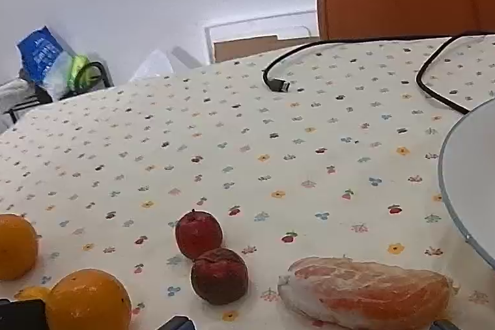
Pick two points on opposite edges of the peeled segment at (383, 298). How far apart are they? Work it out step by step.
Physical span ≈ 6.9 cm
Edge pixels: (279, 282), (445, 308)
Apparent span = √((445 - 279)² + (308 - 282)²) = 168 px
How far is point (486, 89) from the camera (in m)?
0.350
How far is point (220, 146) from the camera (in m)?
0.344
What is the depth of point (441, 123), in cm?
31.4
